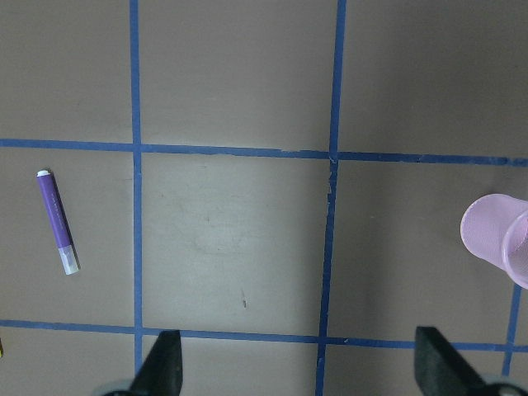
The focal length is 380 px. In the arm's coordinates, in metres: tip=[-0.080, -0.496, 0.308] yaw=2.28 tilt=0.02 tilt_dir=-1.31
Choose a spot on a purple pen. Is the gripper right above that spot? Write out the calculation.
Purple pen: pixel (48, 189)
Spot straight below the gripper: (283, 219)
Gap right in the picture ≈ -0.291 m
Gap up in the picture ≈ 0.044 m
Picture right, in the arm's axes = (cos(yaw), sin(yaw)) = (cos(2.28), sin(2.28)) = (-0.651, 0.759)
Picture up, in the arm's axes = (-sin(yaw), cos(yaw)) = (-0.759, -0.651)
Move = gap right * picture right + gap up * picture up = -0.291 * (-0.651, 0.759) + 0.044 * (-0.759, -0.651) = (0.156, -0.250) m
New position = tip + move = (-0.080, -0.496) + (0.156, -0.250) = (0.076, -0.746) m
Distance to move = sqrt(0.156^2 + (-0.250)^2) = 0.295 m
Lined up (within 0.02 m)? 0.295 >= 0.02, so no
